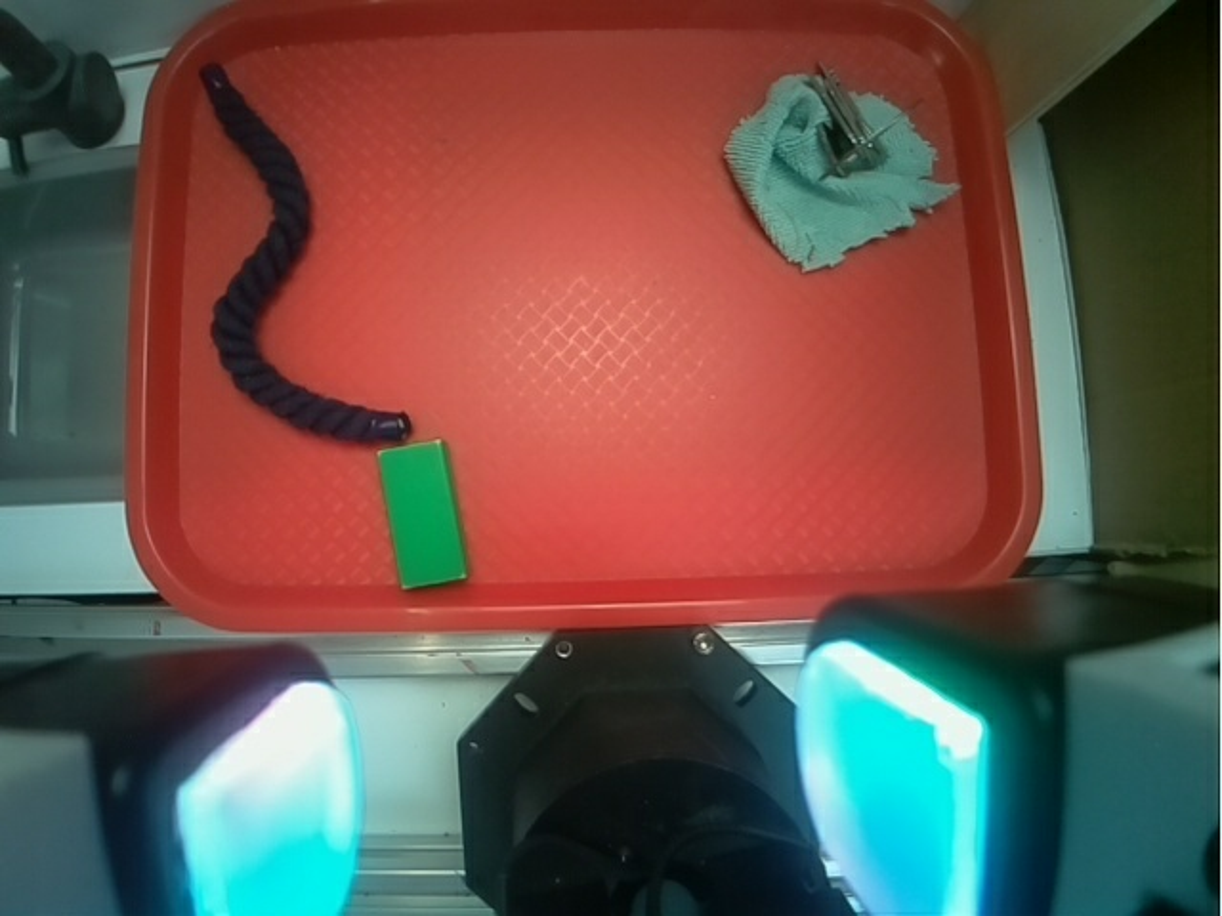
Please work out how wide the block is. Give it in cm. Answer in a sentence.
It measures about 3.0 cm.
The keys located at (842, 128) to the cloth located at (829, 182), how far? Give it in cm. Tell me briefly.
About 2.7 cm.
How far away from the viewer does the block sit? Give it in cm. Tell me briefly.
Estimated at 27.0 cm.
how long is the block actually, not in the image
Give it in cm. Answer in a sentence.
That's around 6.1 cm.
